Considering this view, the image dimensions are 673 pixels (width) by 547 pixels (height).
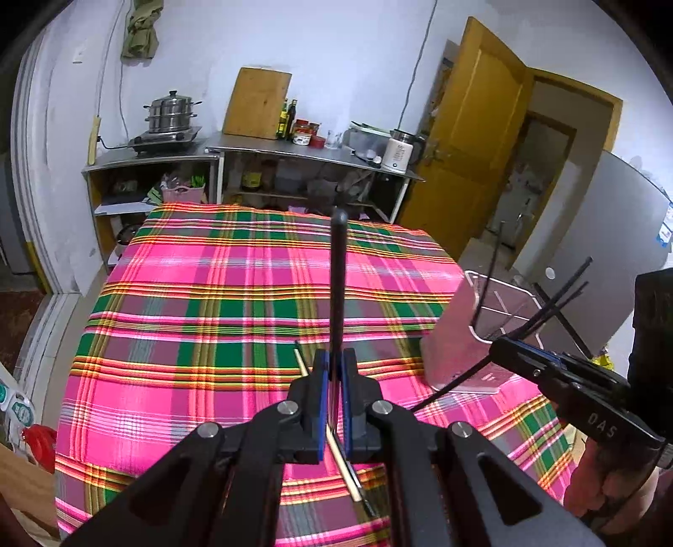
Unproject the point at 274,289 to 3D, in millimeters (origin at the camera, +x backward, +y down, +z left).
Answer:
(-386, 0, 87)

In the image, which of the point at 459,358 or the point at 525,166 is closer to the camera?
the point at 459,358

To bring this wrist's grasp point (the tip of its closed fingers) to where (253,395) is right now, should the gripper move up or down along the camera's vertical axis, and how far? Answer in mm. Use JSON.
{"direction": "down", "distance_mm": 81}

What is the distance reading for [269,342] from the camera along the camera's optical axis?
31.5cm

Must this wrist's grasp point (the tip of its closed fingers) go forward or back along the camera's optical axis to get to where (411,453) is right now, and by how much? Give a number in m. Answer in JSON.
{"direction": "back", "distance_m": 0.073}

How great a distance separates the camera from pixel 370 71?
1189mm

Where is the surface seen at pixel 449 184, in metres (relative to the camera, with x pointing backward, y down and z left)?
(-1.515, -0.704, -0.787)

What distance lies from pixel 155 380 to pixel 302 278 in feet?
0.881

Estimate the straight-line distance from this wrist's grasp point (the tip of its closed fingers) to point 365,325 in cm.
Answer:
25.4

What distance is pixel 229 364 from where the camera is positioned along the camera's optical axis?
10.91 inches

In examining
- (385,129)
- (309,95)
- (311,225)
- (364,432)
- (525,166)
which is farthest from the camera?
(525,166)

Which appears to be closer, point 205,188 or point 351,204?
point 205,188

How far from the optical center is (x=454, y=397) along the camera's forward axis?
31.3 cm

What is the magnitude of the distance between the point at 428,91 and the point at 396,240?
1536 millimetres

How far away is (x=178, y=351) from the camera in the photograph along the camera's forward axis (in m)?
0.268

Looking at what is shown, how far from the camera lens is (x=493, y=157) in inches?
56.71

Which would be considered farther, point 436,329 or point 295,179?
point 295,179

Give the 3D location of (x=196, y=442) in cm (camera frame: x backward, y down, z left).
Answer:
(-5.8, 4.5, 4.0)

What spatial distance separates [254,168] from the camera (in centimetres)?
134.1

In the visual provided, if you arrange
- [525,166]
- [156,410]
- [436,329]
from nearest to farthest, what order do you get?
[156,410]
[436,329]
[525,166]

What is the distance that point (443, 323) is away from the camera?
33.5 centimetres

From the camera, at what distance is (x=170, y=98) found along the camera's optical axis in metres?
0.787

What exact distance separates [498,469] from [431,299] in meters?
0.457

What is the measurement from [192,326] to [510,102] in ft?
7.049

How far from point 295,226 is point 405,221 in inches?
49.06

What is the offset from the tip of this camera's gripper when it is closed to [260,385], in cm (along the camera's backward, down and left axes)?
(-13.9, 7.3, 8.1)

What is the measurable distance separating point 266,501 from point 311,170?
1.628 meters
